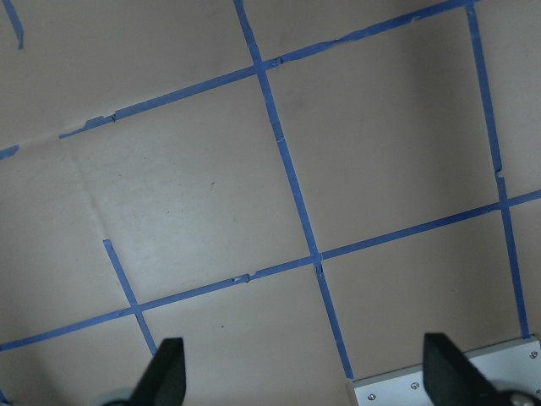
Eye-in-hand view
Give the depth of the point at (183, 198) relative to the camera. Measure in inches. 19.1
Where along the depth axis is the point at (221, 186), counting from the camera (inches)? 18.9
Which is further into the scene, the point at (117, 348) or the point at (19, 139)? point at (117, 348)
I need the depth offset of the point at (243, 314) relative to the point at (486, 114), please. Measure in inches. 2.8
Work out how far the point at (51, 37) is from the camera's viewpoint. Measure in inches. 17.1
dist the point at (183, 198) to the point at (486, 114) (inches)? 14.7
